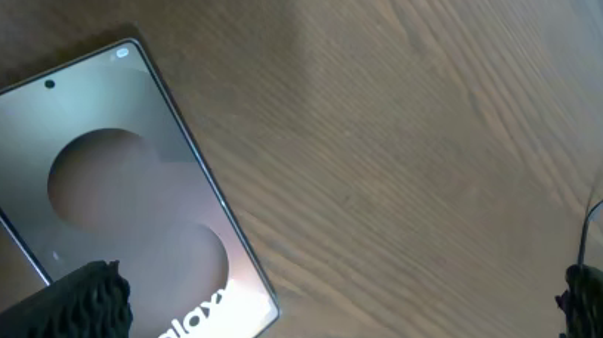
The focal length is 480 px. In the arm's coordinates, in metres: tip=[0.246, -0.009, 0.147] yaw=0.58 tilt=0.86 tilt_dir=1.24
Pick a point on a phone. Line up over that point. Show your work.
Phone: at (71, 145)
Where the gripper would land: (114, 204)
Offset right in the picture ≈ -0.019 m
Offset up in the picture ≈ 0.026 m
Picture right, in the arm's axes = (cos(yaw), sin(yaw)) = (cos(0.58), sin(0.58)) = (0.836, 0.548)
Picture up, in the arm's axes = (-sin(yaw), cos(yaw)) = (-0.548, 0.836)
Move = offset right * picture right + offset up * picture up = -0.019 * (0.836, 0.548) + 0.026 * (-0.548, 0.836) = (-0.030, 0.011) m
New position = tip + move = (0.246, -0.009) + (-0.030, 0.011) = (0.216, 0.002) m
Length of the move = sqrt((-0.030)^2 + 0.011^2) = 0.032 m
Already lined up (within 0.02 m)? 0.032 >= 0.02, so no
